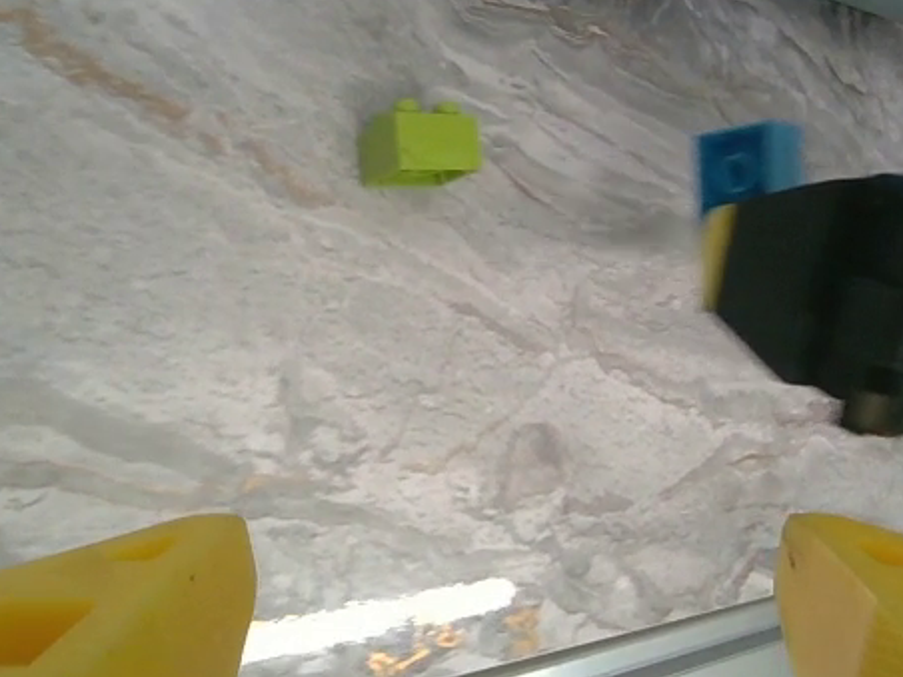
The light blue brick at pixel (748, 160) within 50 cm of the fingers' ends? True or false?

true

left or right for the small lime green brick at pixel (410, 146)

left

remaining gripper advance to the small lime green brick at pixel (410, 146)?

17.7 cm

